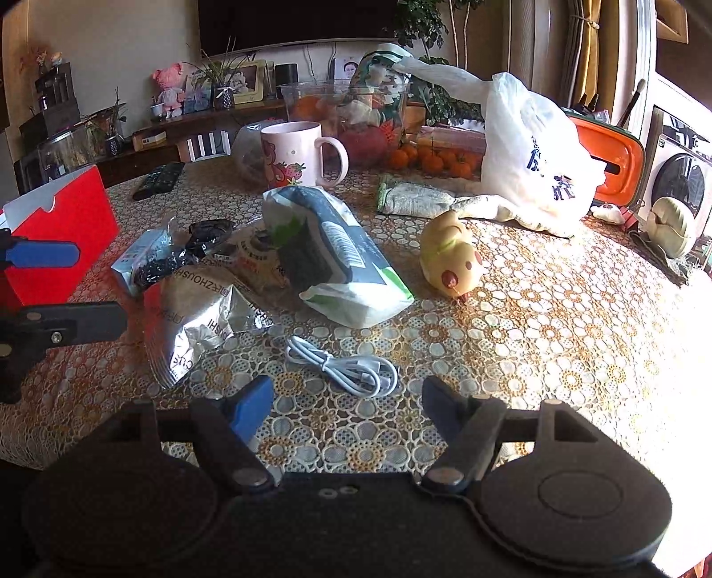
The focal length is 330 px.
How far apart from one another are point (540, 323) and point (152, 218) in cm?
50.0

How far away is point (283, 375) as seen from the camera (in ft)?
0.68

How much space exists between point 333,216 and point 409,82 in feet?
1.40

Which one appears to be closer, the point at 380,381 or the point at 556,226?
the point at 380,381

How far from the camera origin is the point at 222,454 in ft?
0.20

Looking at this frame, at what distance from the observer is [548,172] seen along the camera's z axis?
334 millimetres

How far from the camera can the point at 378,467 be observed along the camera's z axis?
16.1 cm

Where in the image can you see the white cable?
(345,367)

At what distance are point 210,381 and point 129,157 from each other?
209.1 centimetres

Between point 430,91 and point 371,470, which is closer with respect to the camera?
point 371,470

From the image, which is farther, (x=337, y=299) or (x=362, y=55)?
(x=362, y=55)

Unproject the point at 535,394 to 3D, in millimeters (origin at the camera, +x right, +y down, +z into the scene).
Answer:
(122, 59, 189)

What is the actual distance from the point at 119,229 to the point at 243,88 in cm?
168.8

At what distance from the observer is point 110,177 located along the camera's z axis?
1654 millimetres

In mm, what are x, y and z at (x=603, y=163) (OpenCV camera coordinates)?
(381, -211, 356)

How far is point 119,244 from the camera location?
36.5 cm

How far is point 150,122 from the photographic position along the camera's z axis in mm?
1704

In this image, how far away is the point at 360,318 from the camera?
0.22 metres
